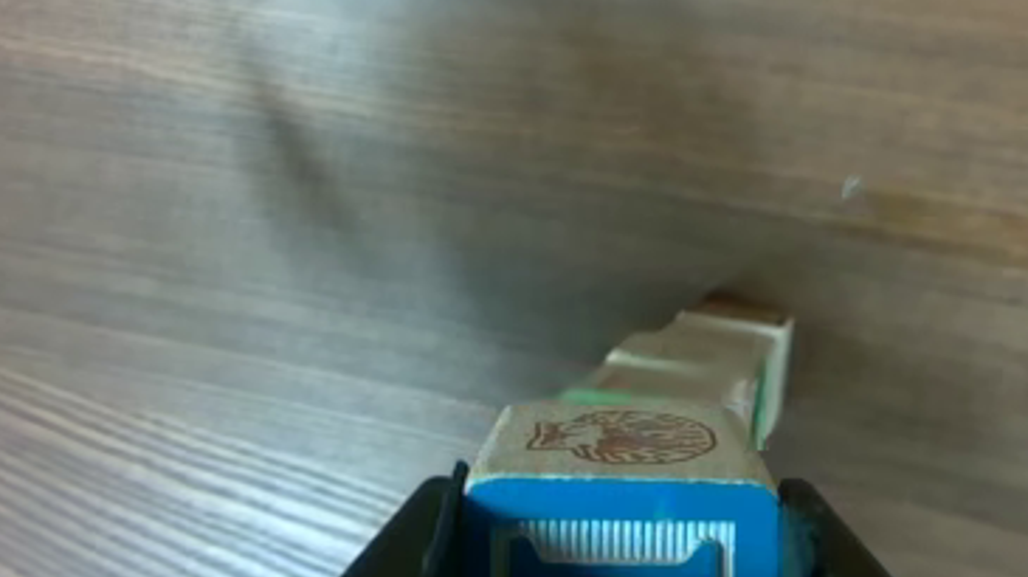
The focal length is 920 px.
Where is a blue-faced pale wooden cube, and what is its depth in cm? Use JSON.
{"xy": [621, 513], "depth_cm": 8.1}
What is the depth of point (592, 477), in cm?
8.2
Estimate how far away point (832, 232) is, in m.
0.28
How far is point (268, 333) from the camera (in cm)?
32.7
